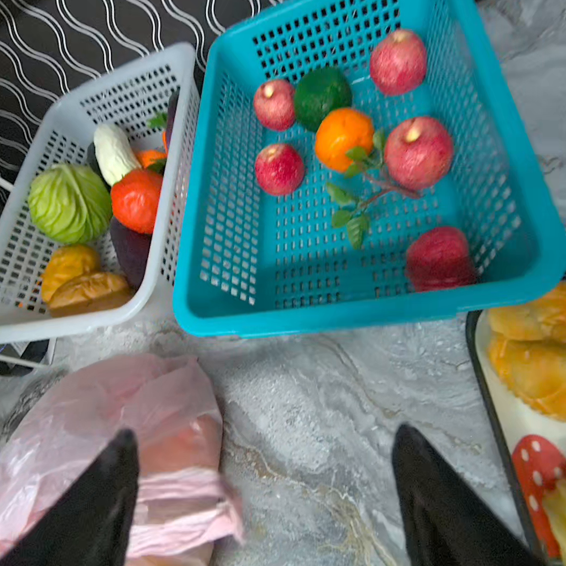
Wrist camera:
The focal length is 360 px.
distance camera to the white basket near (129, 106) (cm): 53.3
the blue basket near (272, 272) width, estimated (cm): 26.5
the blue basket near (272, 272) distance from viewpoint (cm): 38.3
